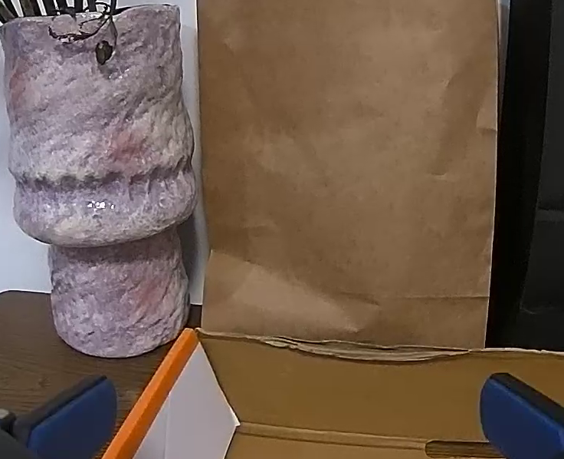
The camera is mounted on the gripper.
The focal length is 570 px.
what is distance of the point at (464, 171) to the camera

36.1 centimeters.

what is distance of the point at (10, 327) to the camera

44.0 centimeters.

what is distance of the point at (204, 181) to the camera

41.6 centimeters.

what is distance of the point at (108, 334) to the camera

39.3 centimeters.

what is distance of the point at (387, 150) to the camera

36.3 centimeters.

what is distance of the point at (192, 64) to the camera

42.0 centimeters.

